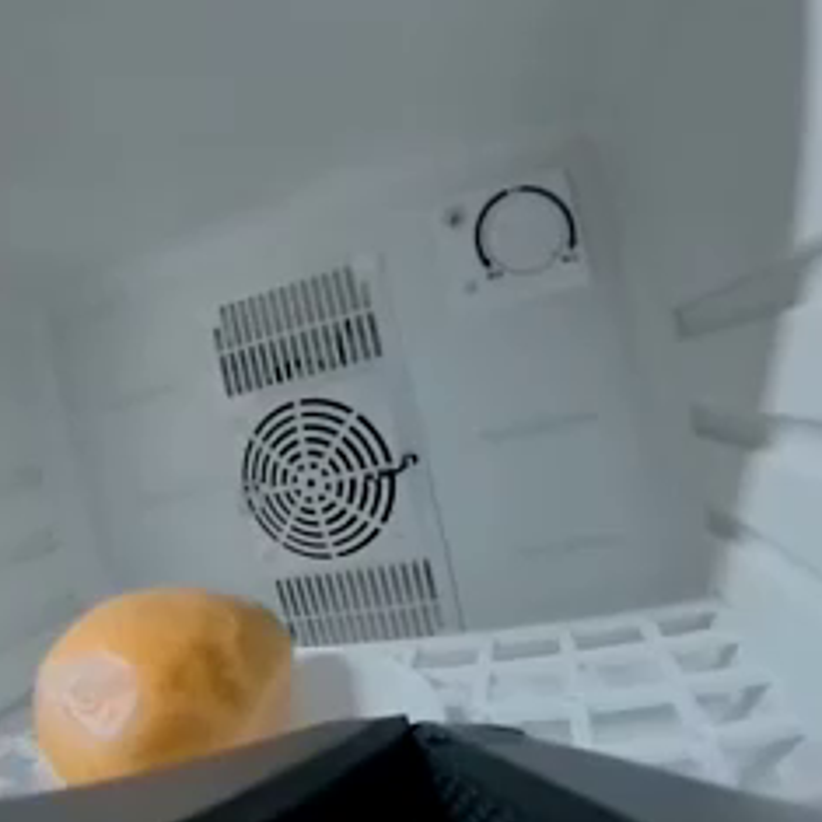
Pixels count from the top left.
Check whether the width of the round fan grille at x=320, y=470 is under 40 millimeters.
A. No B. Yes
A.
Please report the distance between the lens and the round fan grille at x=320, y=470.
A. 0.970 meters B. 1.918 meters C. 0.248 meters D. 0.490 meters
C.
